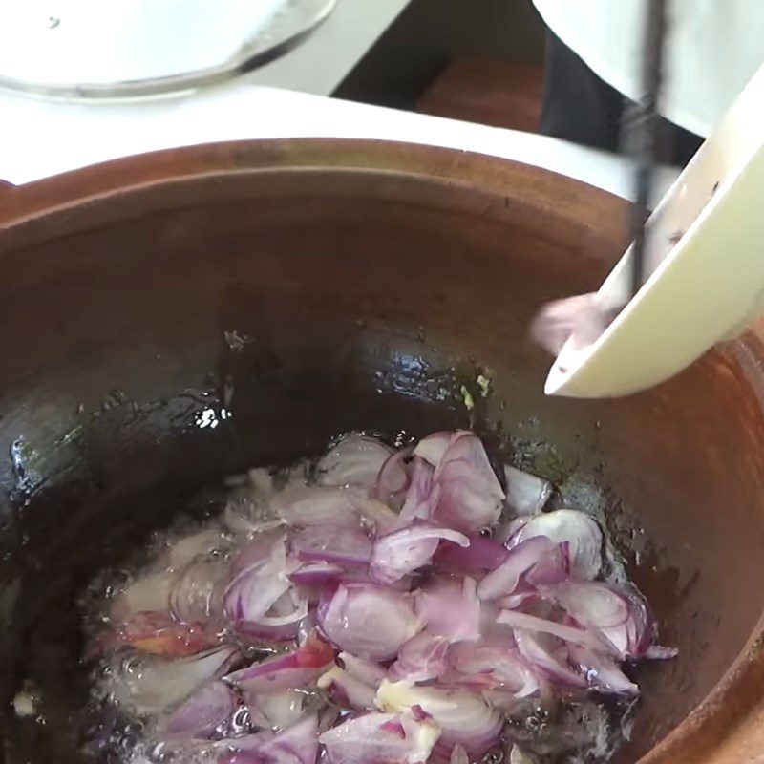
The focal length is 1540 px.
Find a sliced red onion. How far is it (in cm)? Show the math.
Location: (166, 679)
Edge pixels: (112, 694), (237, 657)
Size in pixels = √((237 − 112)² + (694 − 657)²) = 130 px
Actual size ≈ 3.6 cm
Distance from the camera = focal length × actual size ÷ size in pixels = 1540 × 3.6 ÷ 130 = 42.6 cm
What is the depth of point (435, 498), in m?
0.44
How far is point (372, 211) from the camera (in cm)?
42.6
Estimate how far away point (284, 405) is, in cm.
46.6
